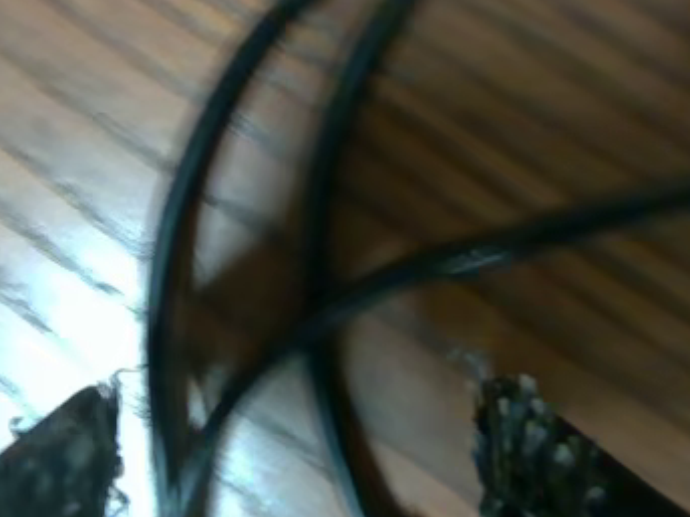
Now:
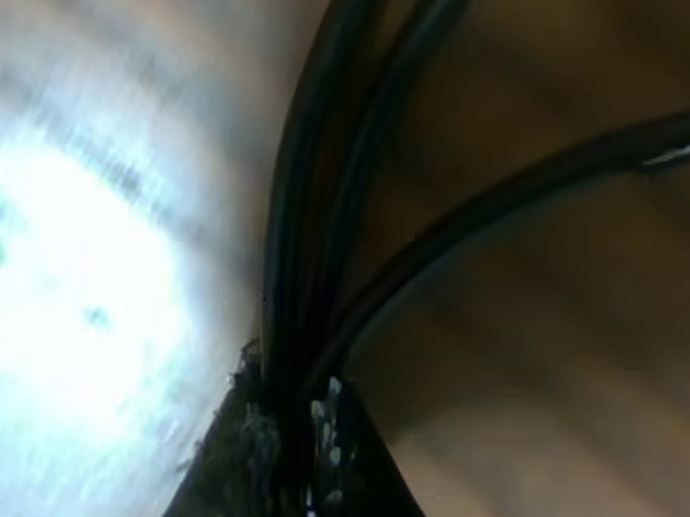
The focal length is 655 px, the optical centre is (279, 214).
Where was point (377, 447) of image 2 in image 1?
on the gripper
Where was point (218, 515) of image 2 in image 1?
on the gripper
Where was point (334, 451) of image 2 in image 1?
on the gripper
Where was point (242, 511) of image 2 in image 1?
on the gripper
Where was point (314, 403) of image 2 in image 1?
on the gripper
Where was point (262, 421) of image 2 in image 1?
on the gripper
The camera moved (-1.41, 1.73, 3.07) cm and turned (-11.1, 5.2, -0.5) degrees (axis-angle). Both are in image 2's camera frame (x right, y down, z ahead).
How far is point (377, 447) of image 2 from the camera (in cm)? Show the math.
Same point in image 1: it moves with the camera, so can't triangulate
Depth ~ 7.2 cm
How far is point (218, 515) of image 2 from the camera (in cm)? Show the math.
Same point in image 1: it moves with the camera, so can't triangulate
Depth ~ 6.2 cm
